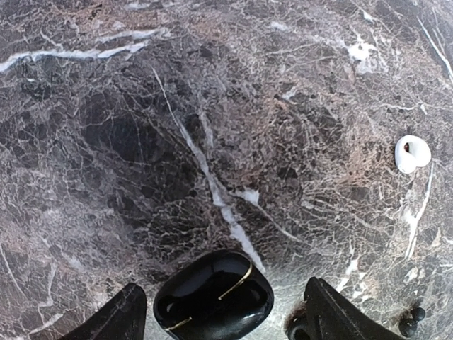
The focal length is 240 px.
Operator: How much should the claw move across and up or down to aim at the white earbud? (Unit: centimetres) Round it. Format: JSON Use signs: + is right and down.
Robot: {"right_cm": 12, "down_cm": -5}
Operator: From the fingertips, how far forward (along the gripper axis) is the white earbud? (Unit: centimetres) Round it. Format: JSON
Robot: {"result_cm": 5}
